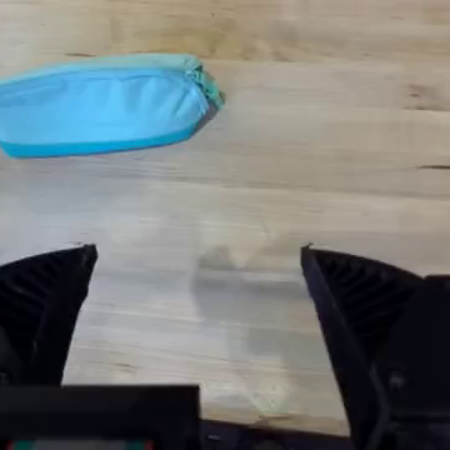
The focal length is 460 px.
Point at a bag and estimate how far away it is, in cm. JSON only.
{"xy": [95, 103], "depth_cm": 43.6}
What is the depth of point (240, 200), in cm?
48.1
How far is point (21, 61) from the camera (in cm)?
52.0
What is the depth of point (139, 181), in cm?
49.5
